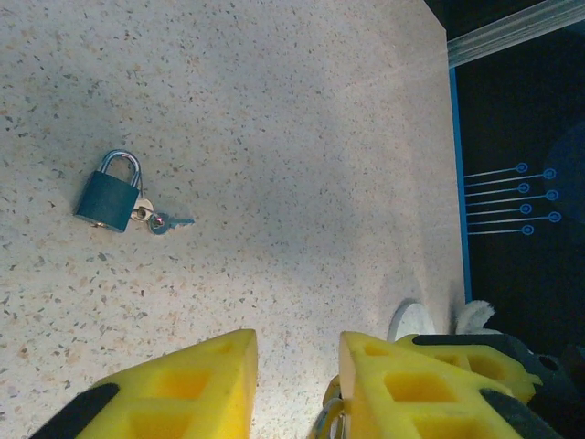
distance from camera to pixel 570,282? 55.8 centimeters.
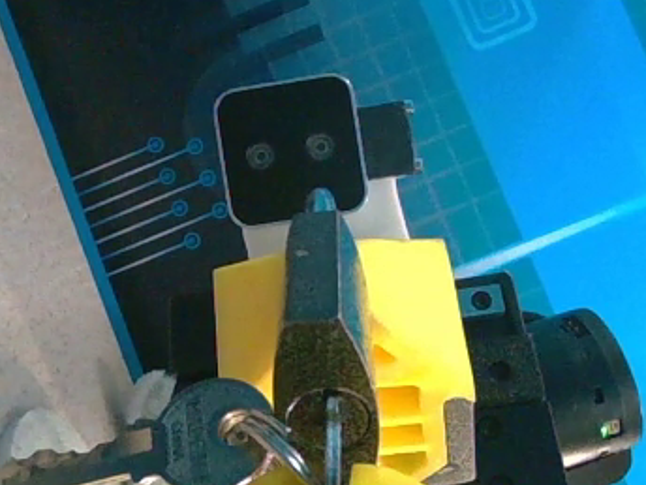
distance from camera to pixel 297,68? 77.6 centimeters.
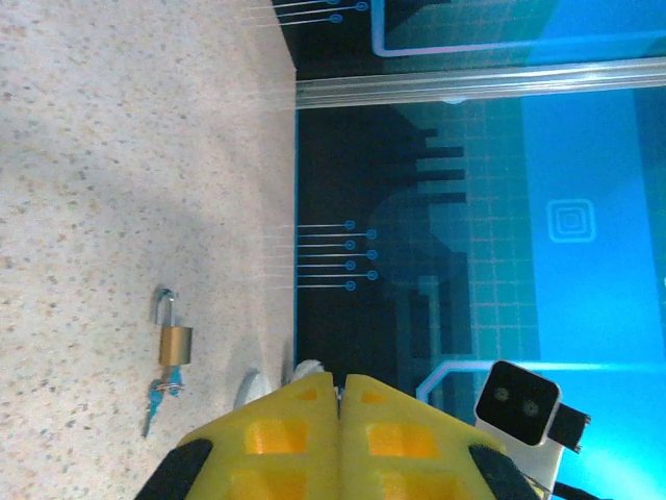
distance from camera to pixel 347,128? 77.2 centimeters.
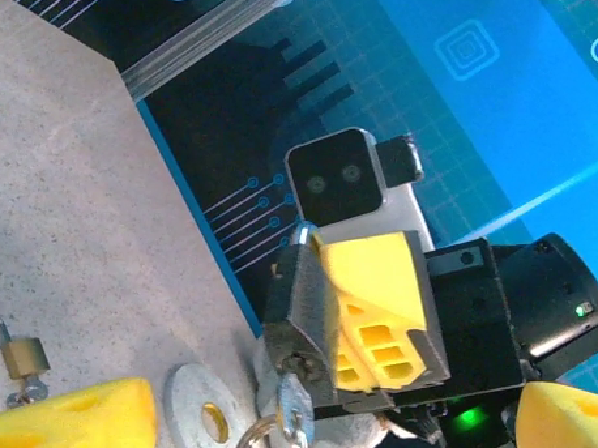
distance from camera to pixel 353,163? 24.0 centimeters.
